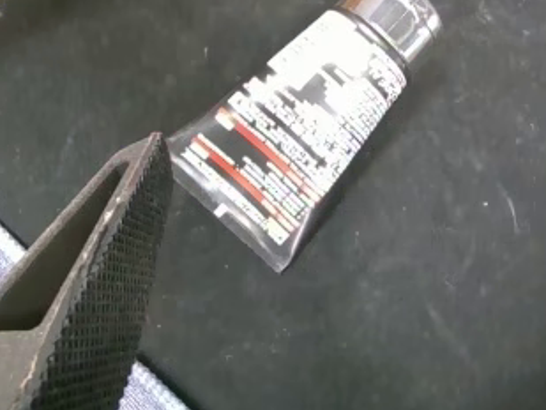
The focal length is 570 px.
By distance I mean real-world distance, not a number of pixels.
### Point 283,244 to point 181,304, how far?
4.8 cm.

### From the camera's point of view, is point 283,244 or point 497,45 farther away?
Point 497,45.

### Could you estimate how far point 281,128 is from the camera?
24.1 cm.

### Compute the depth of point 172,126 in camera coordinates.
25.6 cm.

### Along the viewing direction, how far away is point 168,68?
26.1 cm.

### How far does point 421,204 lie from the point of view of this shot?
26.3 cm.

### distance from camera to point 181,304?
24.3 cm.

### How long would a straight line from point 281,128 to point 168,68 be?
6.2 cm.

